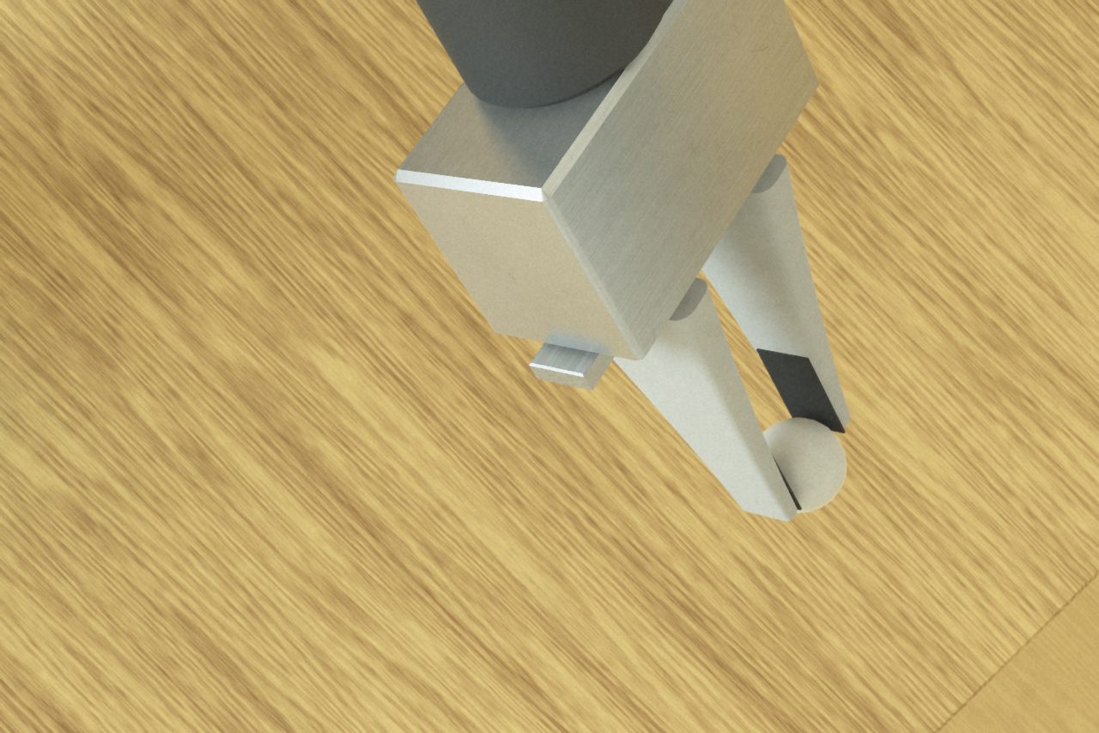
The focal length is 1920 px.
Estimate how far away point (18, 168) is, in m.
0.86
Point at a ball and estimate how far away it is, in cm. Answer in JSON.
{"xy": [808, 460], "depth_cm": 52.1}
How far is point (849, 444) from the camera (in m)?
0.86
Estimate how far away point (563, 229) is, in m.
0.40
